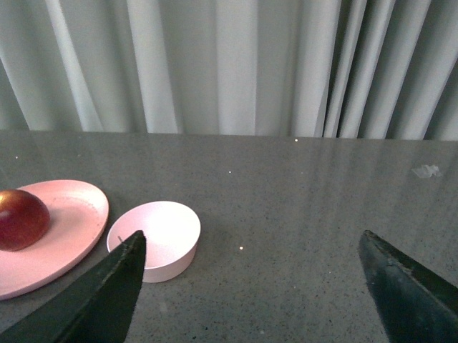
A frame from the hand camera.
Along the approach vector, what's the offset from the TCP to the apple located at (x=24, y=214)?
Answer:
Approx. 23.3 cm.
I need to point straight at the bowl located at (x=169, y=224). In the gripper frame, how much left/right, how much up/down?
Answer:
10.0 cm left; 21.3 cm down.
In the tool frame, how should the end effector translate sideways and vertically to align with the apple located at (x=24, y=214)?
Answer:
29.2 cm left; 17.4 cm down.
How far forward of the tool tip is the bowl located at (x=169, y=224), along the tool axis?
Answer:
Approx. 26.1 cm.
